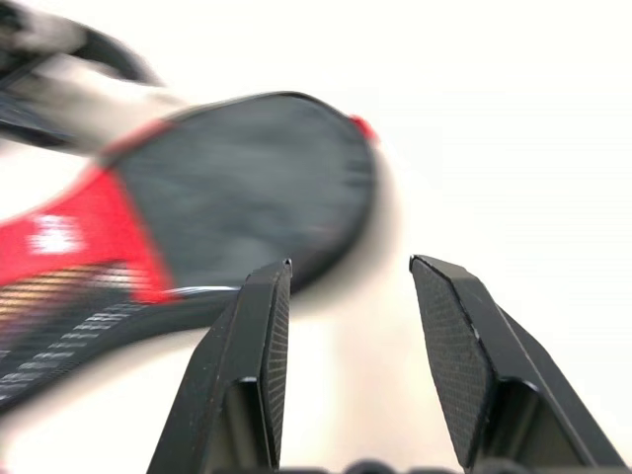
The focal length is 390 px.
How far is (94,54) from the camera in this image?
0.278 m

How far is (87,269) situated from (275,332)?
0.604 feet

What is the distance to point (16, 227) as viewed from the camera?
0.758 feet

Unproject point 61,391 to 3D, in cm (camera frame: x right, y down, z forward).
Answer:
(-12.2, 7.5, 18.7)

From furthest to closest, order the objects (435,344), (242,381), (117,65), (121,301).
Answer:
(117,65)
(121,301)
(435,344)
(242,381)

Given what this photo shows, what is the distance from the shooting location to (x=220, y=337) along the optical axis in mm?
68

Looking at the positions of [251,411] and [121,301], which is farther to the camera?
[121,301]

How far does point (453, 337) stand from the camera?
0.072 meters

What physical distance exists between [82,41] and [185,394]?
0.307 metres

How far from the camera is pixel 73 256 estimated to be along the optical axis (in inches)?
8.48

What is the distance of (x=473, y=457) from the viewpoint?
6.6cm

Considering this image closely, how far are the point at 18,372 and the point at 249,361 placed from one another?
18.6 centimetres

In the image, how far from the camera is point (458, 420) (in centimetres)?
7.0

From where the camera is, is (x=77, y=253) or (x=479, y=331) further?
(x=77, y=253)

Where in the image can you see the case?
(237,188)

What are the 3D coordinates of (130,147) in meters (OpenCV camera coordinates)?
(-0.124, -0.062, 0.266)

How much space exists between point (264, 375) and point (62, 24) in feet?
1.028

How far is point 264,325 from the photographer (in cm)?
6.8
